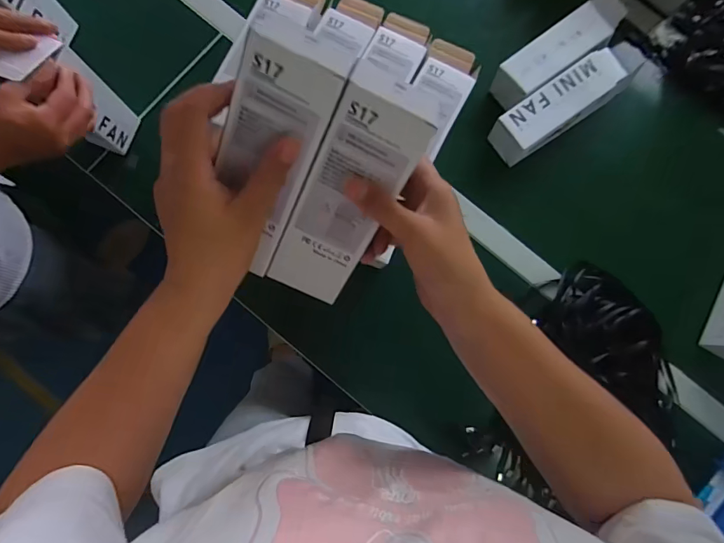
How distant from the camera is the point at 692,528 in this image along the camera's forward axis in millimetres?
270

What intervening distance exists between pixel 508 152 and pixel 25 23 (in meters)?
0.612

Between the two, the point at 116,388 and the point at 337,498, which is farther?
the point at 116,388

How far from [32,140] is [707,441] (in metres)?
0.965

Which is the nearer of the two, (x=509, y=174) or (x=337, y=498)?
(x=337, y=498)

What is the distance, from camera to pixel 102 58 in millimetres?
1158

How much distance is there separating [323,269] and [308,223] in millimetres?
45

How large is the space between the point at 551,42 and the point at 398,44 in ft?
0.907

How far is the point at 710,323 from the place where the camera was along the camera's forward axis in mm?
633

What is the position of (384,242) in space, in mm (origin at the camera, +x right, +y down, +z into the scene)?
(18, -23, 340)

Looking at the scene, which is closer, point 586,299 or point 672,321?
point 586,299

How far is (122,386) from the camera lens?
296 millimetres

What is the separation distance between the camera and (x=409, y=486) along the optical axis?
0.261 m

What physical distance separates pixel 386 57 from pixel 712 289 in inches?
23.80

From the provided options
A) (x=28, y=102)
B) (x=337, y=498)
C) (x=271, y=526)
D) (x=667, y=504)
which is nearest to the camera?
(x=271, y=526)

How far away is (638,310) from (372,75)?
0.548 m

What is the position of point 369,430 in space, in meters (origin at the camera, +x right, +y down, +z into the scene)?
(0.008, 0.175, 0.468)

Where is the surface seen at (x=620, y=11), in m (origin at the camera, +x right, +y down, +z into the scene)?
(0.377, -0.378, 0.636)

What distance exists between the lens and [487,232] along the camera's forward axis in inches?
25.74

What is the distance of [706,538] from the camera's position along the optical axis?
0.264m

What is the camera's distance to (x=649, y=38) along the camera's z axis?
70.4cm

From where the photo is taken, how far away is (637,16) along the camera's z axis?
27.78 inches

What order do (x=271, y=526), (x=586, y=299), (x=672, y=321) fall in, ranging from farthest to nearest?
(x=672, y=321) > (x=586, y=299) > (x=271, y=526)
